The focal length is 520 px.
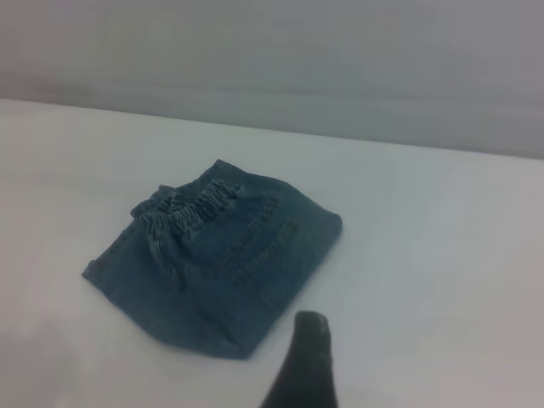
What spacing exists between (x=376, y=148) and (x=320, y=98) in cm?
13.8

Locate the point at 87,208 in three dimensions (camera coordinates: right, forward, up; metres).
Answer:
(-0.293, 0.843, 0.001)

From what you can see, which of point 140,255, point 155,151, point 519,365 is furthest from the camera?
point 155,151

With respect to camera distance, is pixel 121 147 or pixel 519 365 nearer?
pixel 519 365

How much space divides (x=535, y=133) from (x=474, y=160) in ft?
0.39

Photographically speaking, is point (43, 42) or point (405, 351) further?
point (43, 42)

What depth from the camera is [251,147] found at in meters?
0.89

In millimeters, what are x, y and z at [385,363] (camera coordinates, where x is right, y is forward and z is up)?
(134, 594, -176)

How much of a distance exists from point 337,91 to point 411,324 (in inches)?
16.71

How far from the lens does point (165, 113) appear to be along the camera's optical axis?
3.388 ft

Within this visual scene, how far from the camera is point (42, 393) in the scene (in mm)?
632

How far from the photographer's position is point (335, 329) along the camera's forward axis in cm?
63.2

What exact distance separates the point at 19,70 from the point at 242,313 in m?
0.76

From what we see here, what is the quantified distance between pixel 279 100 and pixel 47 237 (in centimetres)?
45.0

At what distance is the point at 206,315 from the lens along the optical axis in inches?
25.04

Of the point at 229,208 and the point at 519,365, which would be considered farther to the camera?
the point at 229,208

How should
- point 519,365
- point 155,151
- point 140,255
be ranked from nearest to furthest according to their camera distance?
point 519,365
point 140,255
point 155,151

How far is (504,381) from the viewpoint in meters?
0.56

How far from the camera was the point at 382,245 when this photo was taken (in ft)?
2.32

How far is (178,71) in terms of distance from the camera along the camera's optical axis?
94.3cm

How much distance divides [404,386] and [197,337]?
0.802 feet

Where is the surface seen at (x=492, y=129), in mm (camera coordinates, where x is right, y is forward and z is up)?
(363, 842, 128)

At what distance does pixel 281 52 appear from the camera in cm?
84.6
